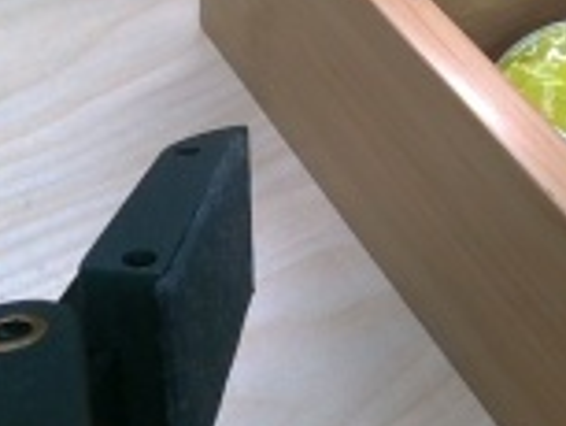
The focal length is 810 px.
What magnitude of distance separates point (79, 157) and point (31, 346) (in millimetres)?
166

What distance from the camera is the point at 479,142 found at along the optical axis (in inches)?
5.98

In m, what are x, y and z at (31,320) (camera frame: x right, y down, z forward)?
(-0.021, 0.009, 0.072)

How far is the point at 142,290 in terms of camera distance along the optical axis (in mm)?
72

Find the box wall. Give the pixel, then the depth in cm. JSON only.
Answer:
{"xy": [427, 135], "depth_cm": 16.7}

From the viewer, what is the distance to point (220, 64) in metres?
0.252

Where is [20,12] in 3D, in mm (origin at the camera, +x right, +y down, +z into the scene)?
(-81, -63, 258)

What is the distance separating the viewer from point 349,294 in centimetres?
21.0

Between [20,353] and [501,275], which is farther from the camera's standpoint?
[501,275]

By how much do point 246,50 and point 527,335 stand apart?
11.9cm

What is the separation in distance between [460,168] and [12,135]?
0.434 feet

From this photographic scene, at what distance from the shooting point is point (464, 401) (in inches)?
7.68

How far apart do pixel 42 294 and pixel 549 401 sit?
122 mm

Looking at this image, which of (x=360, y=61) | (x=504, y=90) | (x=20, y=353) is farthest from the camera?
(x=360, y=61)

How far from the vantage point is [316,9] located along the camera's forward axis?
18.8cm

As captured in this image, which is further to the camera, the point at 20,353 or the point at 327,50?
the point at 327,50

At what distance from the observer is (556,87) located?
0.169m

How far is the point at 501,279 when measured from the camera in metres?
0.165
